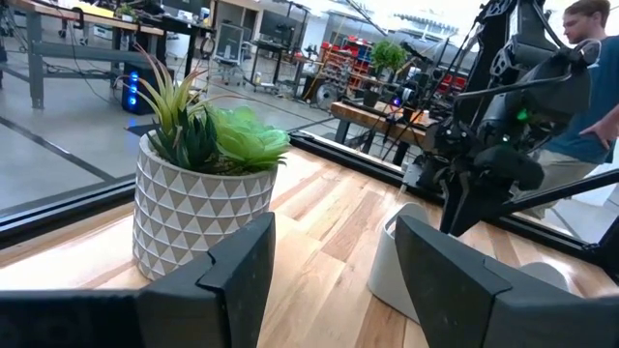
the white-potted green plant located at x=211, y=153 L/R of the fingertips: left
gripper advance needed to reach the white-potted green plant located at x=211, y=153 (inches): 6
